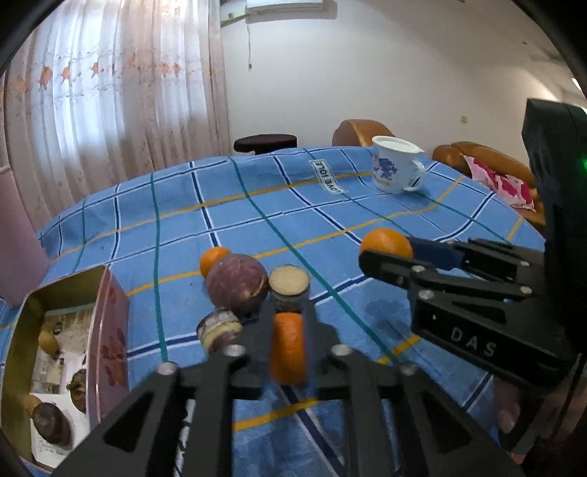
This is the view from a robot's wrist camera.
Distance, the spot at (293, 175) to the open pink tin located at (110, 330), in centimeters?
around 36.6 cm
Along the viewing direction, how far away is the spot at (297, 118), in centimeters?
around 215.8 cm
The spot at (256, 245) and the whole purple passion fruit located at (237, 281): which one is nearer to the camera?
the whole purple passion fruit located at (237, 281)
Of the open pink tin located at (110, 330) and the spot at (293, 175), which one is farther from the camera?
the spot at (293, 175)
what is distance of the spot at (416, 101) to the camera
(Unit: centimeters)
around 182.7 cm
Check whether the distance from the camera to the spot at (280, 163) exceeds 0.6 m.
no
